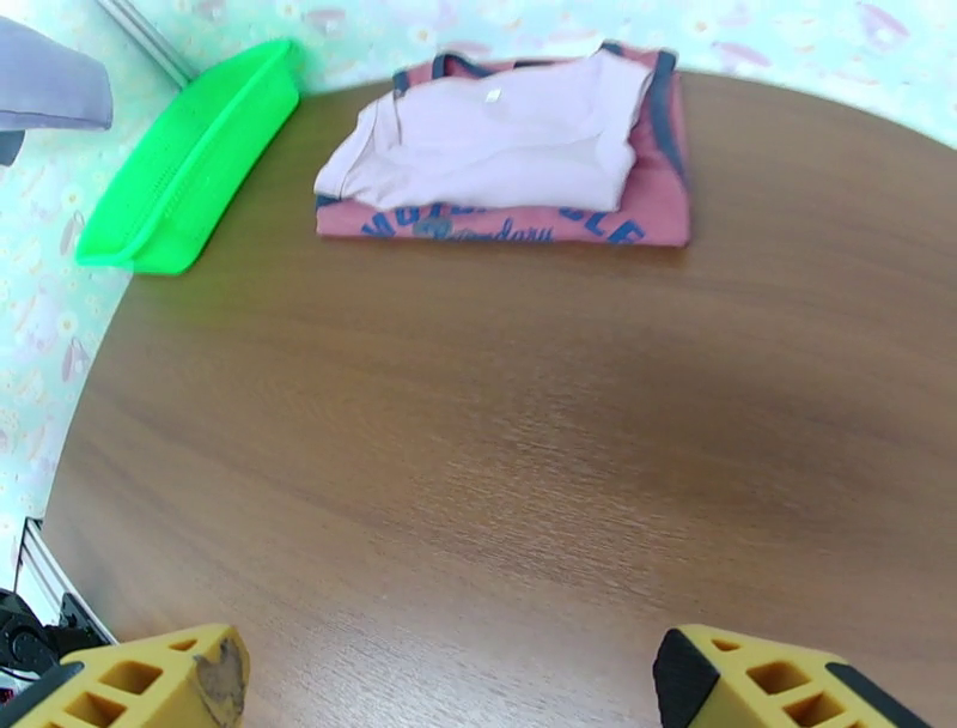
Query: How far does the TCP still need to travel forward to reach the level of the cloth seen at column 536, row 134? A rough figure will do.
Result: 0.35 m
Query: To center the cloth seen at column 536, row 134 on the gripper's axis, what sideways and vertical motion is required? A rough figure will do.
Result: 0.05 m right, 0.10 m up
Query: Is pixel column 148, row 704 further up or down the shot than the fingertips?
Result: down
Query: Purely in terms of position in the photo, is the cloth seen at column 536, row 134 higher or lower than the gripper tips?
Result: higher
